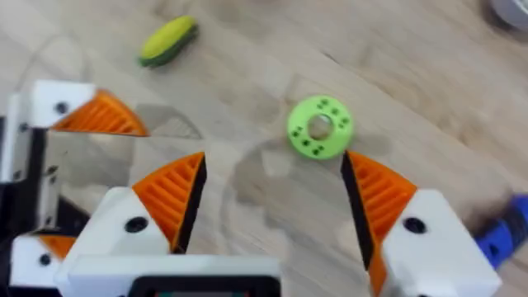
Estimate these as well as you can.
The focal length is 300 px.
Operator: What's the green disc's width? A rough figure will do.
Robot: 9 centimetres wide.
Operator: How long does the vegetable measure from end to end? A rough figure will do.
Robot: close to 9 centimetres
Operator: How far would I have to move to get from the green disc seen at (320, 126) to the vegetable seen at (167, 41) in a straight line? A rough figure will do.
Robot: Just about 24 centimetres.
